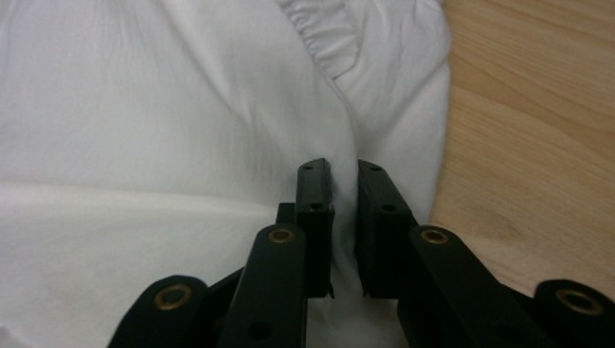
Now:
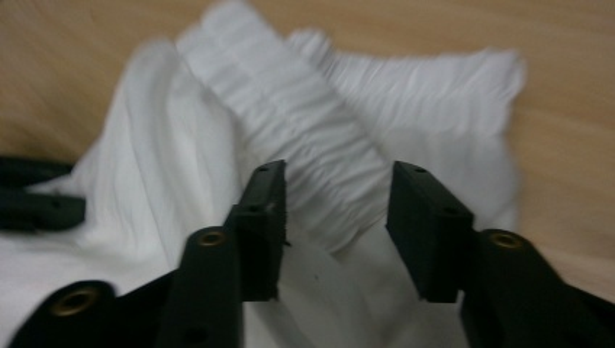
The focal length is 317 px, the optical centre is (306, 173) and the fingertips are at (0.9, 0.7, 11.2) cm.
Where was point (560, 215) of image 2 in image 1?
[461, 193]
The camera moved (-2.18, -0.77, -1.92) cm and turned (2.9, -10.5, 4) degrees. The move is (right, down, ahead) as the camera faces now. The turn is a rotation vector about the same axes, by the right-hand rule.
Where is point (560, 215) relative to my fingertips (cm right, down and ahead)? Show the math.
Match in image 1: (461, 193)
Lens distortion: small, but the point shifts too little to triangulate reliably
Depth ≈ 12.2 cm
Right of the camera = (x - centre x) * depth / focal length = (560 - 306) * 12.2 / 317 = 9.8 cm
Down from the camera = (y - centre y) * depth / focal length = (215 - 173) * 12.2 / 317 = 1.6 cm
From the fingertips = (right, down, depth) - fingertips = (9.8, 1.6, 12.2) - (0.9, 0.7, 11.2) = (8.9, 0.9, 1.0) cm
Between the fingers? no
